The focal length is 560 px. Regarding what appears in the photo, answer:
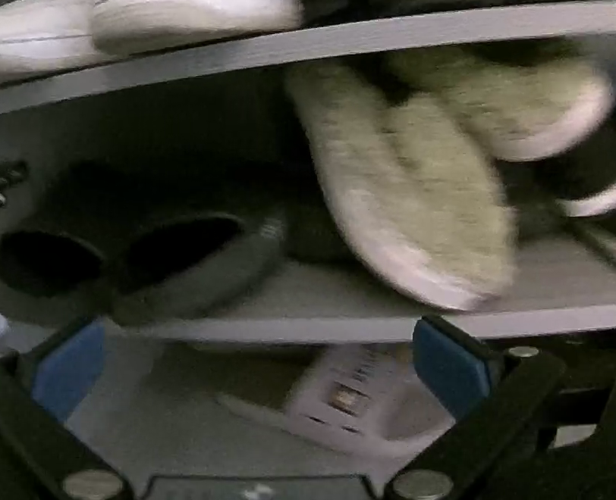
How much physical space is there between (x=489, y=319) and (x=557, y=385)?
26.6 cm

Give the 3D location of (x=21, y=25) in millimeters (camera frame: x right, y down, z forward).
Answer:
(-189, -150, 319)

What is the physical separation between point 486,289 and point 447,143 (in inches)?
3.68

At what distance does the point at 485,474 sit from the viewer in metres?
0.07

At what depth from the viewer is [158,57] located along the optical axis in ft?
1.07

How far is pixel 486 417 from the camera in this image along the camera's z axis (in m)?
0.08

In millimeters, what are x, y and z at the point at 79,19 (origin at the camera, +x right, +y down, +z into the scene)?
(-150, -153, 329)

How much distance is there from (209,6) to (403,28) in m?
0.11

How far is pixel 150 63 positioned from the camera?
32.8 cm

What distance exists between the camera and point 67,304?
366 mm

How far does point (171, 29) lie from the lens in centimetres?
28.7

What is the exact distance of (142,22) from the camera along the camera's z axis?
28.1 cm

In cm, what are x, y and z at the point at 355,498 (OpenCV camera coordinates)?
(0.6, 2.9, 6.0)

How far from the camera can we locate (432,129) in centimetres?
33.6

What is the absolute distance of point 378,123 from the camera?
352mm
